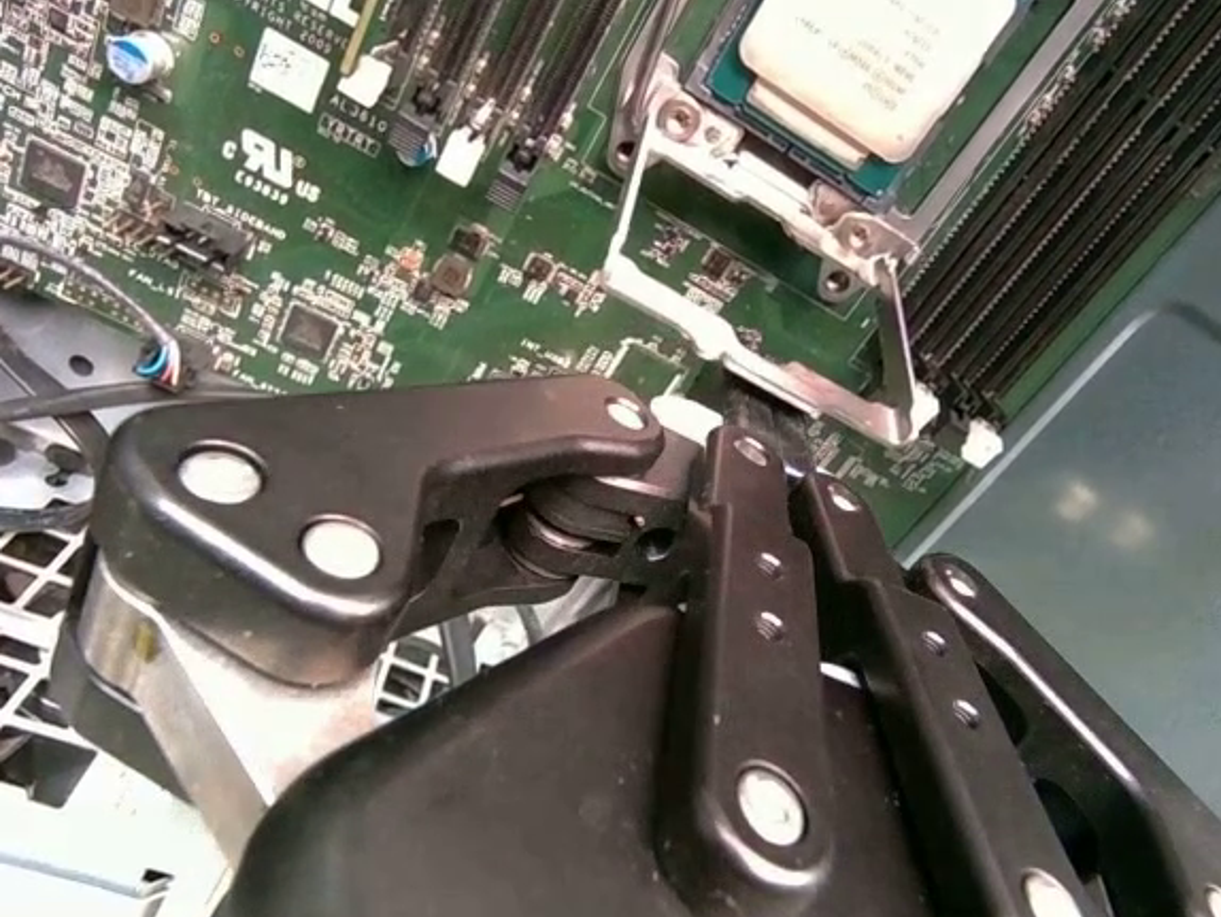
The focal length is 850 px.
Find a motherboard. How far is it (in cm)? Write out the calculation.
Position in the image: (366, 167)
Opposite edges: (45, 243), (1166, 243)
Size in pixels = 1166 - 45 = 1121 px
Physical size ≈ 25.3 cm
Depth = focal length × physical size / size in pixels = 850 × 25.3 / 1121 = 19.2 cm
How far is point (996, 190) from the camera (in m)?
0.185
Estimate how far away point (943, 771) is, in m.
0.075
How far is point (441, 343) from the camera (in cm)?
20.1
